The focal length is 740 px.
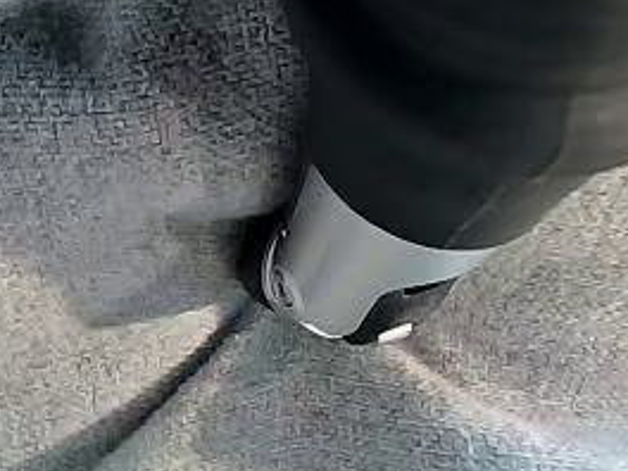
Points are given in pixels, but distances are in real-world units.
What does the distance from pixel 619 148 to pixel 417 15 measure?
0.023 meters

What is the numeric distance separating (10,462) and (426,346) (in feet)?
0.187

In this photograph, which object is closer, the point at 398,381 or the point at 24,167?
the point at 24,167

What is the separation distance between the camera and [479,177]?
7.4cm

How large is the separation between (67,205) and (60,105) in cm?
1.1

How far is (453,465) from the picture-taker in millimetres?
105

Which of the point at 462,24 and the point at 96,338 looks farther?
the point at 96,338

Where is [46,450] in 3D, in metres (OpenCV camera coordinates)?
(-0.035, 0.028, 0.094)

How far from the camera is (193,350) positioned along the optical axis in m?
0.102

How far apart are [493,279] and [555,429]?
0.074 feet

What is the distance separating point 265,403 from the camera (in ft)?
0.341

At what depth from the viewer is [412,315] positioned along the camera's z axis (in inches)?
3.69

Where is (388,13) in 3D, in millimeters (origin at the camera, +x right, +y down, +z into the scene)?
(6, -19, 65)

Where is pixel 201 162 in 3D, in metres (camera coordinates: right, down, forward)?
(-0.012, -0.008, 0.080)

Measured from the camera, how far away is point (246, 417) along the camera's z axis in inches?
4.06

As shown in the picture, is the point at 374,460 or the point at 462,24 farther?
the point at 374,460

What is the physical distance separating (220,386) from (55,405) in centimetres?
2.2

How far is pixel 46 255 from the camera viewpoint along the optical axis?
0.081 m

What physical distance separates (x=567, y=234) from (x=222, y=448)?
52 millimetres

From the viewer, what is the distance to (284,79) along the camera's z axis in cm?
8.0

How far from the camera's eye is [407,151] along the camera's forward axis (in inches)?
2.92
